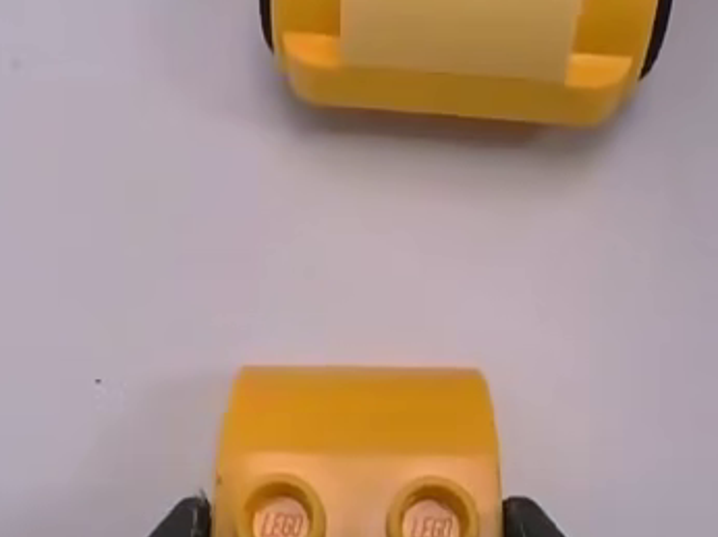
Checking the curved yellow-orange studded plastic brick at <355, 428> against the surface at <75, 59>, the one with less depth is the curved yellow-orange studded plastic brick at <355, 428>.
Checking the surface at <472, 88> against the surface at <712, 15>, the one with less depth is the surface at <472, 88>.
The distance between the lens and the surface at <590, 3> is four inches.
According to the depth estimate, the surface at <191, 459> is four inches from the camera.
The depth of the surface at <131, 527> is four inches.
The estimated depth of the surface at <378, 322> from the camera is five inches.
